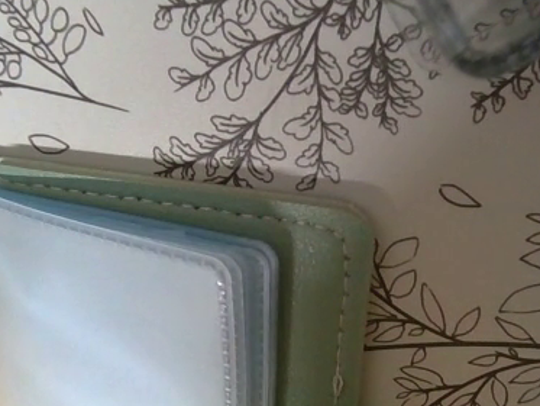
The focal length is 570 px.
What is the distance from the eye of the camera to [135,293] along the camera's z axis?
0.279 feet

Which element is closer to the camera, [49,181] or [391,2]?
[391,2]

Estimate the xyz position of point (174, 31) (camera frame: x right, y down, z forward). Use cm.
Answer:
(-1.2, -2.2, 7.8)

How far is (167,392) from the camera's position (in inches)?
3.49

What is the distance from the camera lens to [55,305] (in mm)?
92

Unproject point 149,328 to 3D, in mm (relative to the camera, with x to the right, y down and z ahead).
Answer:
(-18, 19, 86)

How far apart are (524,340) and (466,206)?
0.022m

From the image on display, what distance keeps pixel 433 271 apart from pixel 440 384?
0.063 feet

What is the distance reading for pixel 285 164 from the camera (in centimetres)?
7.9

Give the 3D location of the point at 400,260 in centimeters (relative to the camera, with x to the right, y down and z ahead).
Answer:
(1.8, 0.8, 7.8)

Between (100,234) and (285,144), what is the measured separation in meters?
0.030

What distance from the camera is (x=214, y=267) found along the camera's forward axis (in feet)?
0.256

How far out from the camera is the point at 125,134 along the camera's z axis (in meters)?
0.086

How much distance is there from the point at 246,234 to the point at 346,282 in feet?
0.052

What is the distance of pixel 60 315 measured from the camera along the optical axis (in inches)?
3.65

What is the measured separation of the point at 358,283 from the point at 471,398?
0.026m

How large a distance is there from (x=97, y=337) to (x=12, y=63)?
42 mm

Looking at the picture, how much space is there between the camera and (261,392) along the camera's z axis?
85 millimetres

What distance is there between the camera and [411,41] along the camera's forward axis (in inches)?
2.72
